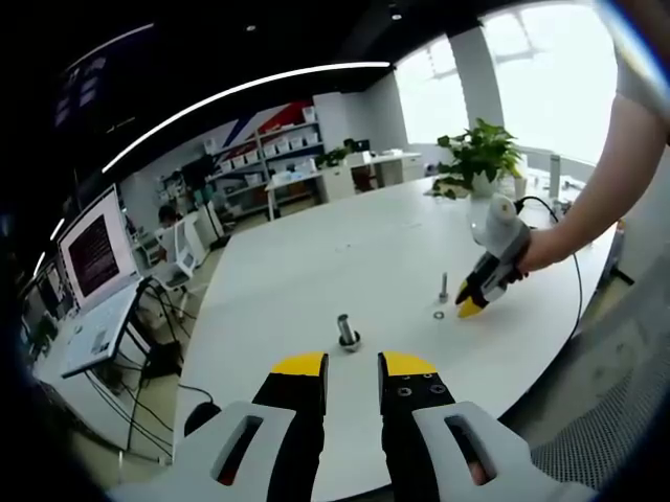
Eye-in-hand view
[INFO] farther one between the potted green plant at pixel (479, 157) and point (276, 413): The potted green plant at pixel (479, 157).
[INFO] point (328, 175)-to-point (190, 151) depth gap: 1.23 metres.
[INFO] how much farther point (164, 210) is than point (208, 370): 1.32 metres.
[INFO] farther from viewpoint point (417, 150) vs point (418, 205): Point (417, 150).
